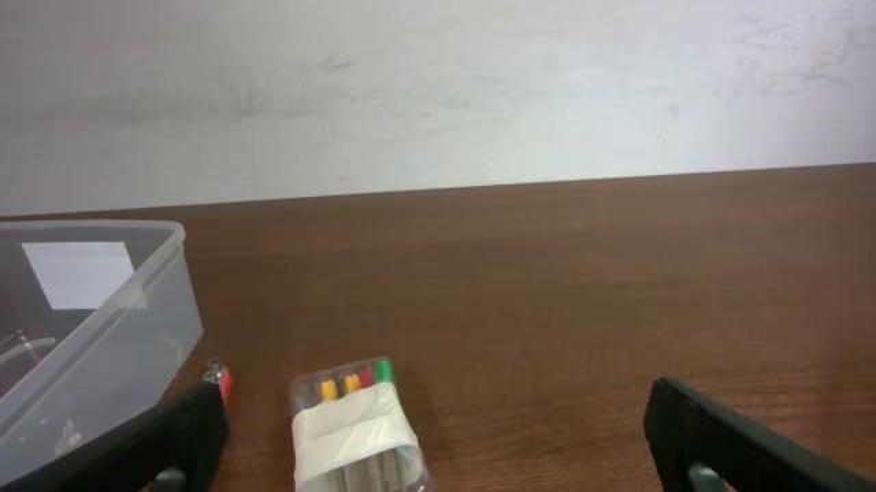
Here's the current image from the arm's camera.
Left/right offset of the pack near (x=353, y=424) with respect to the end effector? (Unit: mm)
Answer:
Left 49 millimeters.
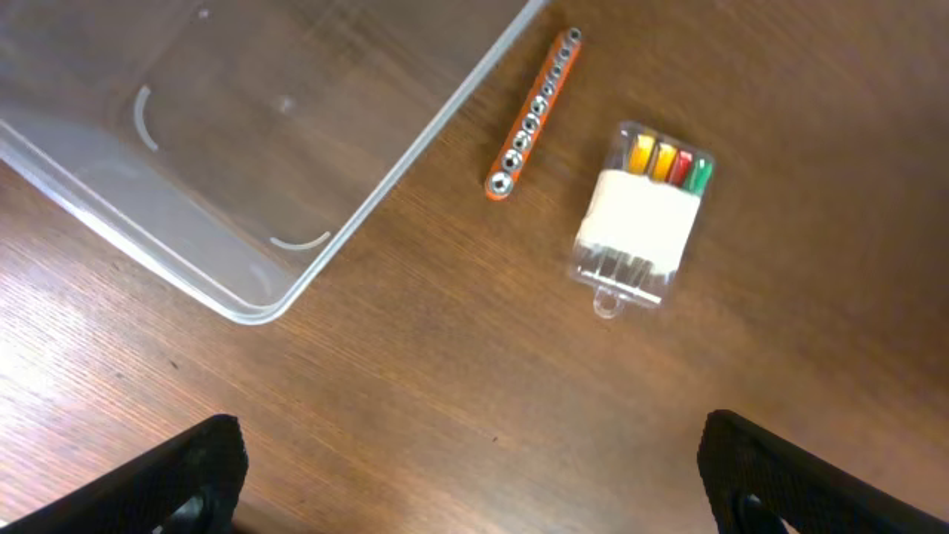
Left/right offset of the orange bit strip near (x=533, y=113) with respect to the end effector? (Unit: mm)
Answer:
Right 37 millimeters.
